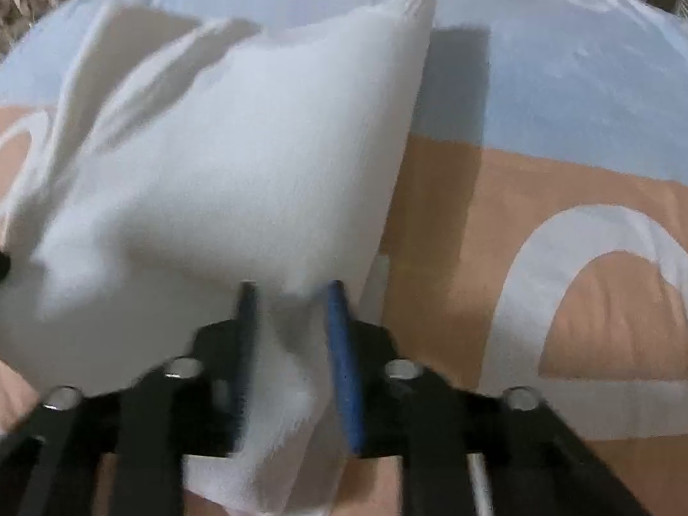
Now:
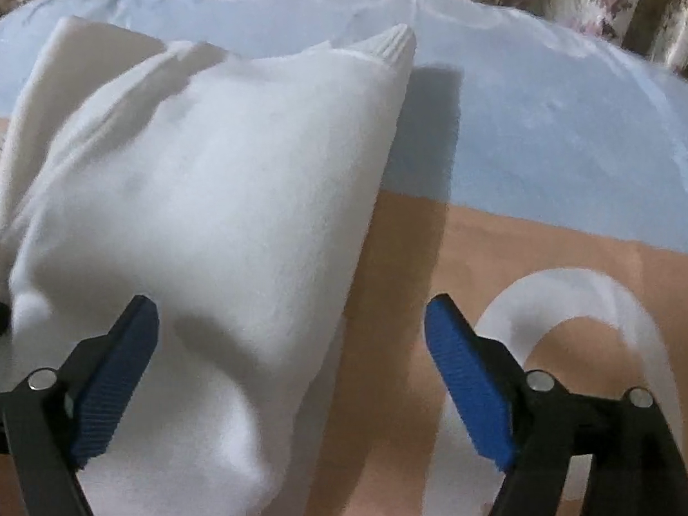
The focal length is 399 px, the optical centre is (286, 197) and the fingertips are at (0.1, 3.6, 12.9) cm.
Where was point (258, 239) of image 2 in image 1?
[294, 185]
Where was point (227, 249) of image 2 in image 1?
[265, 196]
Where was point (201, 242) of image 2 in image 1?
[239, 192]
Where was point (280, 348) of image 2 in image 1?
[319, 285]
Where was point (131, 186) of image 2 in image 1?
[175, 141]
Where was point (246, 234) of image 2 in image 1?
[282, 182]
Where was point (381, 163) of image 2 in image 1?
[408, 109]
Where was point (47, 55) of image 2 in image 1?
[89, 34]
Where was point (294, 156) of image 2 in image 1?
[326, 111]
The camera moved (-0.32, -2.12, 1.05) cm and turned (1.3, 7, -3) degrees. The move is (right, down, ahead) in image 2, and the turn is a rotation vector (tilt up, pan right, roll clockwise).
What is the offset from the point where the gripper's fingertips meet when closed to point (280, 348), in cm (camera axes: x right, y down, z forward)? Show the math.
Match in image 1: (319, 285)
Lens distortion: too large to triangulate
Depth ≈ 12.2 cm
Right of the camera ≈ -0.2 cm
Down from the camera ≈ 4.9 cm
From the fingertips = (right, down, depth) − fingertips = (-0.2, 4.9, 12.2) − (0.1, 3.6, 12.9) = (-0.3, 1.3, -0.7) cm
If I closed now, would that point be between the fingertips? maybe
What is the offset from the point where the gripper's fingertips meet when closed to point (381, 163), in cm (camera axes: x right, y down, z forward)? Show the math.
Match in image 1: (408, 109)
Lens distortion: too large to triangulate
Depth ≈ 17.3 cm
Right of the camera = (x − centre x) × depth / focal length = (381 − 286) × 17.3 / 399 = 4.1 cm
Down from the camera = (y − centre y) × depth / focal length = (163 − 197) × 17.3 / 399 = -1.5 cm
From the fingertips = (right, down, depth) − fingertips = (4.1, -1.5, 17.3) − (0.1, 3.6, 12.9) = (4.0, -5.1, 4.4) cm
If I closed now, would that point be between the fingertips? no
